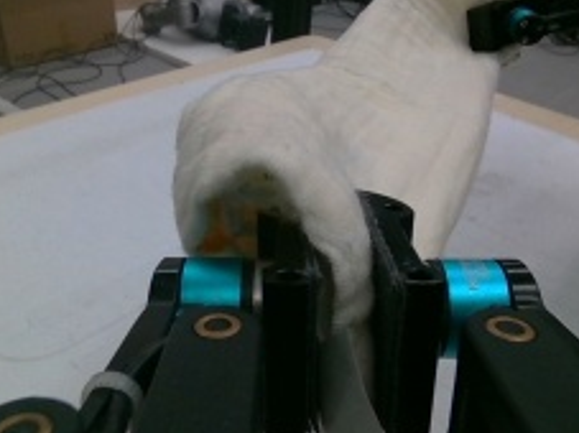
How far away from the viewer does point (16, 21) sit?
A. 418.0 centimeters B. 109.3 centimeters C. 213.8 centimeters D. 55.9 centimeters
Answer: C.
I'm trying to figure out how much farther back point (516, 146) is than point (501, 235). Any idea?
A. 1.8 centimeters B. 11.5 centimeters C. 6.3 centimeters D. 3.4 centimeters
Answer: B.
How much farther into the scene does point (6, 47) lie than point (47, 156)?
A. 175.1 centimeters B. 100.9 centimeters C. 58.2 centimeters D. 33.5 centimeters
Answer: A.
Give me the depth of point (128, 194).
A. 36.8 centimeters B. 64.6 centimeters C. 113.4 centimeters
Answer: A.
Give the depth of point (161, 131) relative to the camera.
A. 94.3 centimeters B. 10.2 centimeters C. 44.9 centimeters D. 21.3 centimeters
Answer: C.
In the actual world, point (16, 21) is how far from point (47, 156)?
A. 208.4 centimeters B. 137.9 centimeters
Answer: A.
